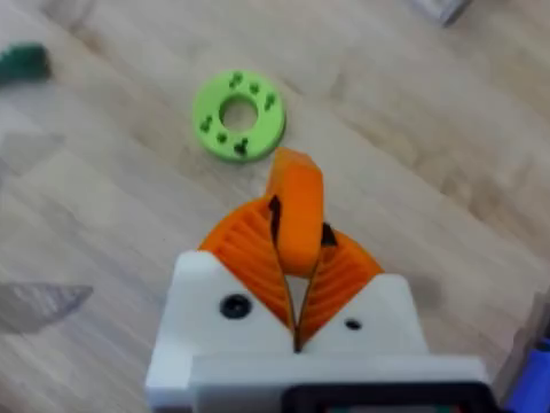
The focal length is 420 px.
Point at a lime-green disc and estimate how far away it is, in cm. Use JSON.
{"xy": [246, 145], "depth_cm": 39.6}
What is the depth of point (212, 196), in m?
0.41
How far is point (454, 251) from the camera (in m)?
0.41
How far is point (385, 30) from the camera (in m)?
0.44
